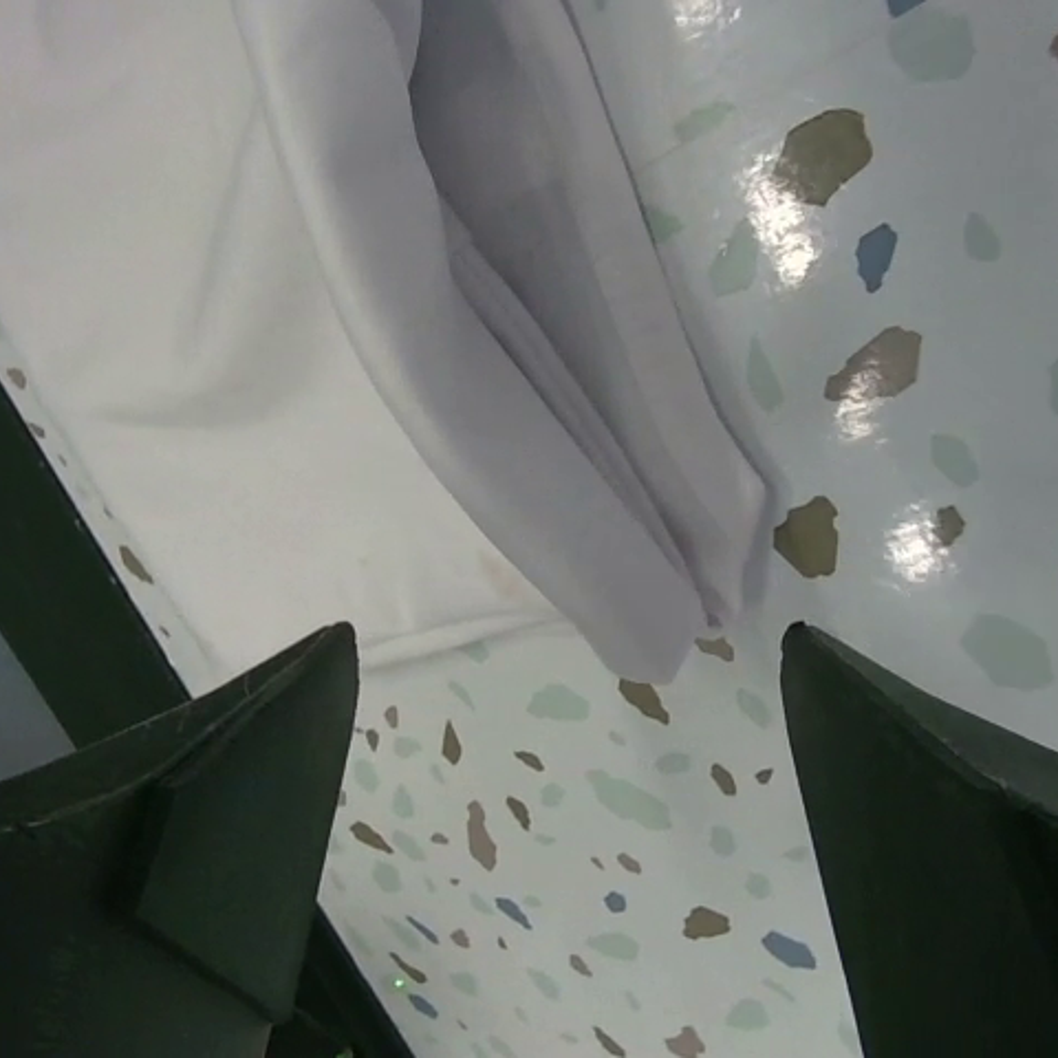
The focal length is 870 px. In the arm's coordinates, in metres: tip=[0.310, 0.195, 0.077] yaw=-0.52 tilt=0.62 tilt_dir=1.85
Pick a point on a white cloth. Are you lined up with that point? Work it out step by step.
White cloth: at (413, 364)
Going straight down, the gripper lands at: (698, 508)
Gap right in the picture ≈ -0.029 m
Gap up in the picture ≈ 0.045 m
Picture right, in the arm's axes = (cos(yaw), sin(yaw)) = (cos(-0.52), sin(-0.52)) = (0.868, -0.497)
Picture up, in the arm's axes = (-sin(yaw), cos(yaw)) = (0.497, 0.868)
Move = gap right × picture right + gap up × picture up = -0.029 × (0.868, -0.497) + 0.045 × (0.497, 0.868) = (-0.003, 0.053) m
Goal = tip + move = (0.310, 0.195) + (-0.003, 0.053) = (0.307, 0.248) m
Distance to move = √((-0.003)² + 0.053²) = 0.053 m
Lined up (within 0.02 m)? 0.053 ≥ 0.02, so no
